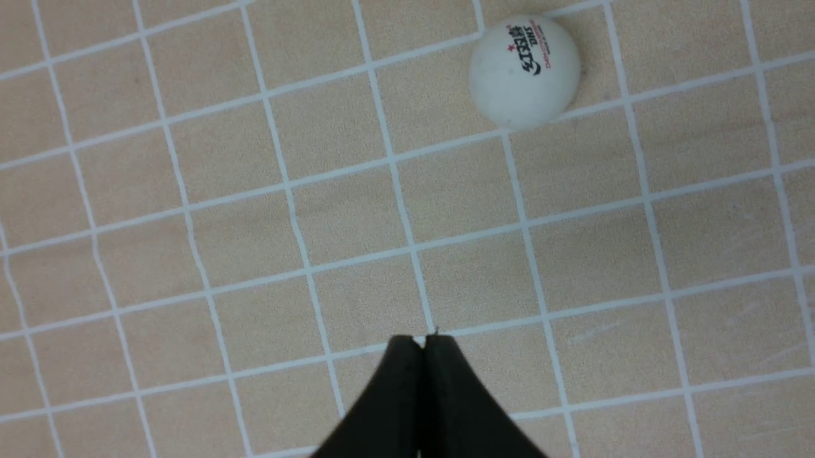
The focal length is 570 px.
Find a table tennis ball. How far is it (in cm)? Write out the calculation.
Location: (524, 64)
Edges: (469, 72), (580, 72)
Span in pixels = 580 − 469 = 111 px
Actual span ≈ 3.8 cm
Depth = focal length × actual span / span in pixels = 570 × 3.8 / 111 = 19.5 cm
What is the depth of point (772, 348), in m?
0.23
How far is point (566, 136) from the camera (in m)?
0.23
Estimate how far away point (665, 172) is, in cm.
22.4
